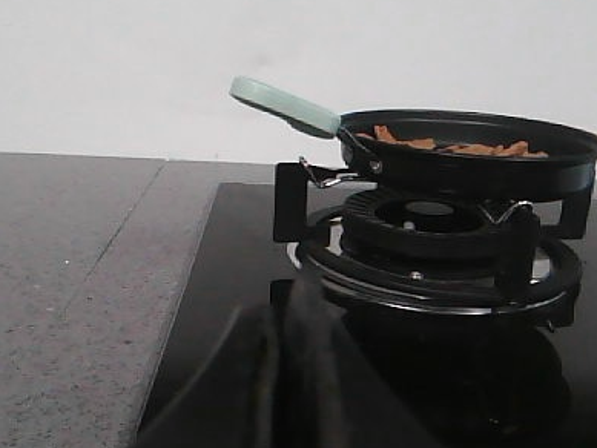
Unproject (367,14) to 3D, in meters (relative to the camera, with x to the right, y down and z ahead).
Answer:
(0.065, -0.197, 0.701)

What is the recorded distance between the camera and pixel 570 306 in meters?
0.430

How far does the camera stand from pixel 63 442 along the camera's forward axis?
0.291 m

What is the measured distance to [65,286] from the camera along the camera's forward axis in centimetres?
43.5

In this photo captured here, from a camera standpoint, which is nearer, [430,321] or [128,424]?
[128,424]

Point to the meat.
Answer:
(479, 149)

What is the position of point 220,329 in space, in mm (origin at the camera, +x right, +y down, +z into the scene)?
(-40, 53, 384)

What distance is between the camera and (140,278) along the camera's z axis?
0.449 m

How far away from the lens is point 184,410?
8.7 centimetres

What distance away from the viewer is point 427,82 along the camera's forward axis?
72.4 centimetres

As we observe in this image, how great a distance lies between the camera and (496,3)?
2.297 feet

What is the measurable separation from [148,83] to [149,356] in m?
0.418

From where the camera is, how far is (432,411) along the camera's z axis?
31.9 cm

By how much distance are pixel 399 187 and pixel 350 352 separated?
314 millimetres

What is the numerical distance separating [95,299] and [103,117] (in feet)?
1.157

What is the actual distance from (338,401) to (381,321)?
1.024ft

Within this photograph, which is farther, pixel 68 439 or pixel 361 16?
pixel 361 16

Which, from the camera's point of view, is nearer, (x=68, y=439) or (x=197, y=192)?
(x=68, y=439)
